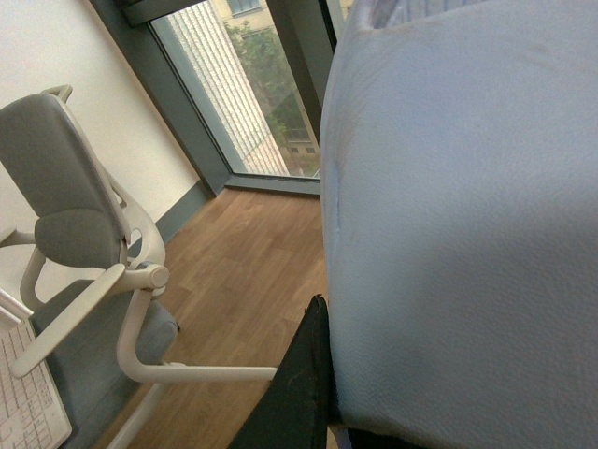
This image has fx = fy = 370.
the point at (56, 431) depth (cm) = 56.3
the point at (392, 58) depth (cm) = 7.6
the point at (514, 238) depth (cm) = 6.2
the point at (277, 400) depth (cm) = 6.3
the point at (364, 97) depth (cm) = 7.6
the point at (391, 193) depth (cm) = 6.8
